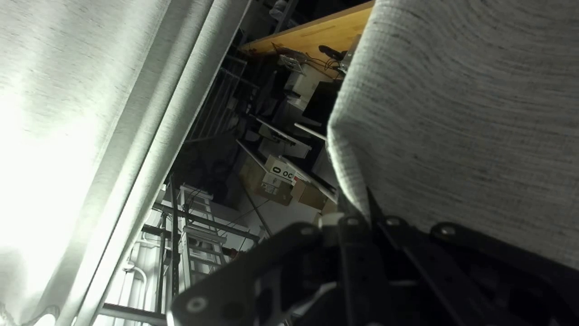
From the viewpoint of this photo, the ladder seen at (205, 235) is 108.3 in away.
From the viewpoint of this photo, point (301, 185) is 89.8 in away.
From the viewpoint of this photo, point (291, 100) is 124.9 in away.
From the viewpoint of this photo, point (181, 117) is 43.6 in away.
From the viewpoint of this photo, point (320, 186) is 86.3 in away.
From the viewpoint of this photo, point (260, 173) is 127.6 in away.
